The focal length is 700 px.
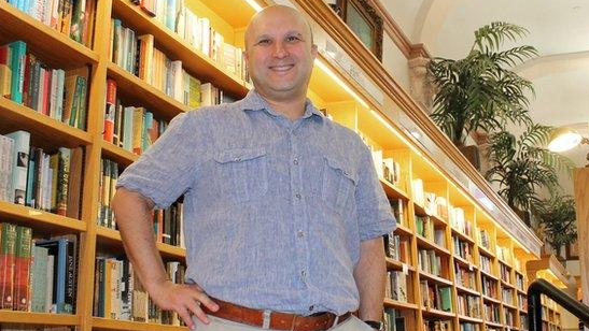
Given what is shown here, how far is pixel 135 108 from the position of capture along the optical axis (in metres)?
2.85

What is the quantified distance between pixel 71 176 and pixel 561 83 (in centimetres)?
1190

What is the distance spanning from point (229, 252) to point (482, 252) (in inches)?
289

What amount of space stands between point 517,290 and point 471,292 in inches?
117

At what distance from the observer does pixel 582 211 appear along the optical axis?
3279mm

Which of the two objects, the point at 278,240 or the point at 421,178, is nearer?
the point at 278,240

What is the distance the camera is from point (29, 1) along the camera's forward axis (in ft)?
7.48

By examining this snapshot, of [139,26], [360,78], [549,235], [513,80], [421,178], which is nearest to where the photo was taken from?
[139,26]

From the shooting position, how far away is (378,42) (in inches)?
250

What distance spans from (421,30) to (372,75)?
3.26m

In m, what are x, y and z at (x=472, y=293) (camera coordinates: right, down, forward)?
(1.88, 1.36, 7.45)

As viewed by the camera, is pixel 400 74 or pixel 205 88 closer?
pixel 205 88

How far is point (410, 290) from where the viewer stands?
18.7 feet

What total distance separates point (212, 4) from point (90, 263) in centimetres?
157

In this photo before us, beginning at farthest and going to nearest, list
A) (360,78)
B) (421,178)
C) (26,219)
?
(421,178), (360,78), (26,219)

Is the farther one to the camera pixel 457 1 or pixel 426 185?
pixel 457 1

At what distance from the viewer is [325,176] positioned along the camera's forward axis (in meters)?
1.71

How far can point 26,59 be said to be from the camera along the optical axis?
2.31 m

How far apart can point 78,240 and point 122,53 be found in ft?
2.52

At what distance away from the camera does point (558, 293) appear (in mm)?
2380

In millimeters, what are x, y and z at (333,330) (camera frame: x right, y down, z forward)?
(85, 364, 1549)

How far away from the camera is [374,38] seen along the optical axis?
631cm

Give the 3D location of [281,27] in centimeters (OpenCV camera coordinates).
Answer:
(-3, -35, 177)
